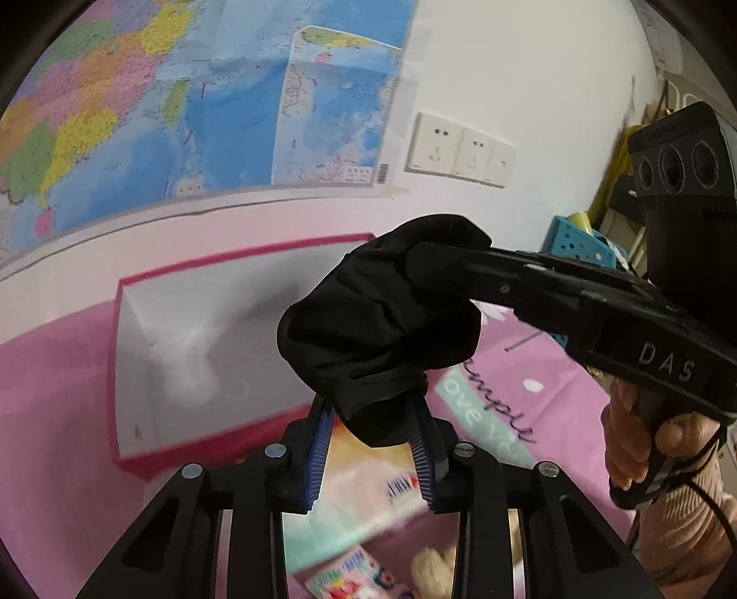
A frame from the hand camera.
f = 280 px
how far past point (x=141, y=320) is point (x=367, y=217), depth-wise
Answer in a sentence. From the viewpoint, point (x=367, y=217) is farther than point (x=141, y=320) by approximately 13.9cm.
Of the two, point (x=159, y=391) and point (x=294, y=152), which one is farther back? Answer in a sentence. Of point (x=159, y=391) and point (x=294, y=152), the more remote from the camera is point (x=294, y=152).
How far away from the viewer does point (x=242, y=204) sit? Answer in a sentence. In camera coordinates, point (x=242, y=204) has a depth of 26.8cm.
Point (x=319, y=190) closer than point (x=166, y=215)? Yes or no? no
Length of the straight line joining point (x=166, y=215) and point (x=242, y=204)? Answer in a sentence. As the crow flies, point (x=166, y=215) to point (x=242, y=204) is 8.7cm.
